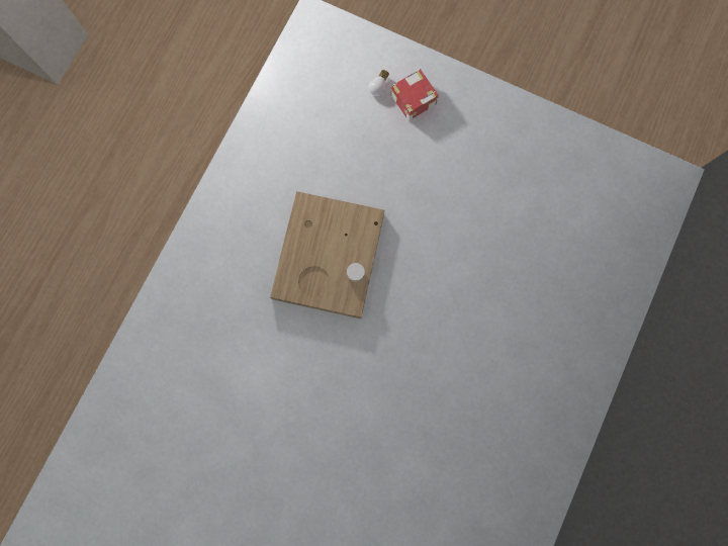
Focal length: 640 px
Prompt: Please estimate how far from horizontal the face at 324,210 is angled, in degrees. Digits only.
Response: 0

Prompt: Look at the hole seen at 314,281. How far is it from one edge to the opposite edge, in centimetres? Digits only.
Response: 5.5

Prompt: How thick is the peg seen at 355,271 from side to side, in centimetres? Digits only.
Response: 3.1

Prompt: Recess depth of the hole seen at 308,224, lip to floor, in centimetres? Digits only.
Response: 0.6

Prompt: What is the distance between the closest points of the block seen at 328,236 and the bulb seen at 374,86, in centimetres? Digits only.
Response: 21.6

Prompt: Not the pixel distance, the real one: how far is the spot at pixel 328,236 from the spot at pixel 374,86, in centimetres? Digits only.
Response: 29.6

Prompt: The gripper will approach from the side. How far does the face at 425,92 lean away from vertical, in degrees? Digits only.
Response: 90

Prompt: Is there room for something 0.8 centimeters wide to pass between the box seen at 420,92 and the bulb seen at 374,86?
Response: Yes.

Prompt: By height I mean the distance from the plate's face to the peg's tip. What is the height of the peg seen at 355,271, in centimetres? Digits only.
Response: 1.7

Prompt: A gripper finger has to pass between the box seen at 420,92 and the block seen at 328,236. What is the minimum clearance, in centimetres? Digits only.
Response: 18.6

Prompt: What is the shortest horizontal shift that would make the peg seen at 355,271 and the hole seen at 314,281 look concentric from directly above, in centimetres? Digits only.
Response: 7.4

